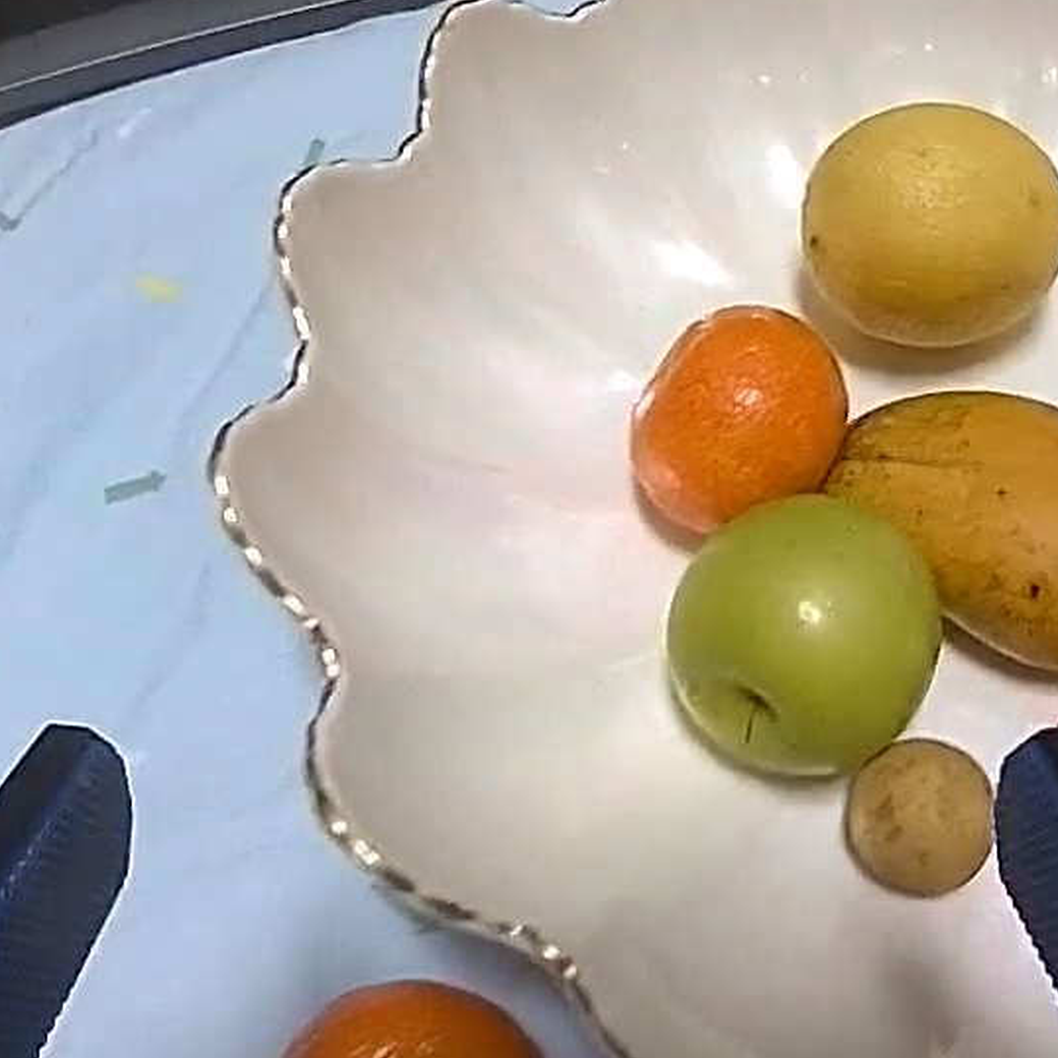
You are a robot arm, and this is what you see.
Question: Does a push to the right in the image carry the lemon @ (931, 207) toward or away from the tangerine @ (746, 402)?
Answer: Away from.

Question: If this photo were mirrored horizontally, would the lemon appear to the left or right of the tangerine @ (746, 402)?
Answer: Left.

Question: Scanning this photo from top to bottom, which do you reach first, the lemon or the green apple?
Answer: The lemon.

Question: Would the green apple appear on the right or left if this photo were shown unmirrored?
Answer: Right.

